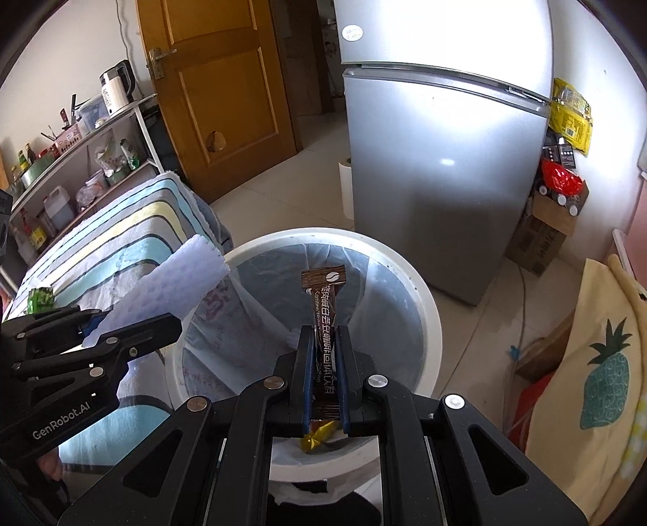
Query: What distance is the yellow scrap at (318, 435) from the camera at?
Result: 22.6 centimeters
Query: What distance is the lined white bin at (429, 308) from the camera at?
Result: 18.7 centimeters
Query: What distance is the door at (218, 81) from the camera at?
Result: 94.8 centimeters
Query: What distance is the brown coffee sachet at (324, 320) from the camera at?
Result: 12.2 centimeters
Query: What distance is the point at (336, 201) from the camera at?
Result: 114.8 centimeters
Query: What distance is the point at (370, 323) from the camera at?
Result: 28.3 centimeters
